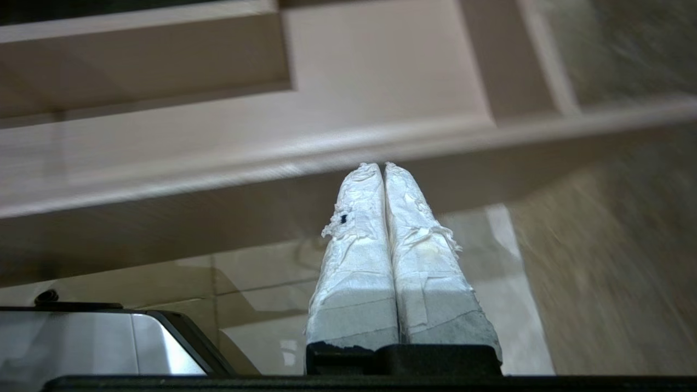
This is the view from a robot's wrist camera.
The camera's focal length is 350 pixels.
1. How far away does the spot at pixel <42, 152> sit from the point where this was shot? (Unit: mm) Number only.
423
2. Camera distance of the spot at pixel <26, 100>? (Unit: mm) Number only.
409
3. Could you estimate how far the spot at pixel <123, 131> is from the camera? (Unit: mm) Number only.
422
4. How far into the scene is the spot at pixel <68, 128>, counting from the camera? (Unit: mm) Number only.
429
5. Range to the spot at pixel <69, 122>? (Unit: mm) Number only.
430
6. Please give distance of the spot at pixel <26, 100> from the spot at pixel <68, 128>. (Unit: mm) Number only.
47
